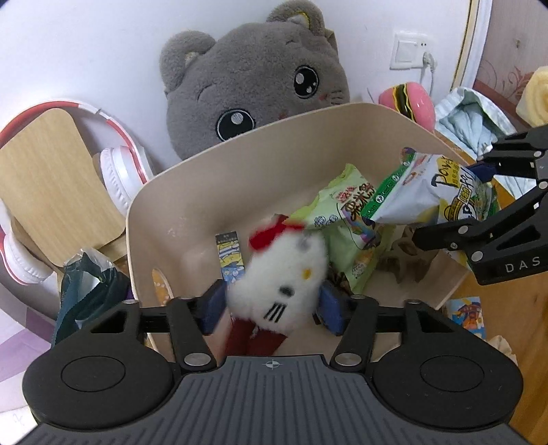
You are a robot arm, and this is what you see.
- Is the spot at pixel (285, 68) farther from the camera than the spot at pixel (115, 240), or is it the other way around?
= spot at pixel (115, 240)
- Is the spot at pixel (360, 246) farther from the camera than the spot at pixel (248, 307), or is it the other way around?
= spot at pixel (360, 246)
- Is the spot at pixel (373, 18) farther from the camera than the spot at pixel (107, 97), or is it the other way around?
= spot at pixel (373, 18)
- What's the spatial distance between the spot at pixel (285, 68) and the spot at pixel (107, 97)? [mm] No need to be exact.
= 207
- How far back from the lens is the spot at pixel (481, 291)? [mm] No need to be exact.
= 237
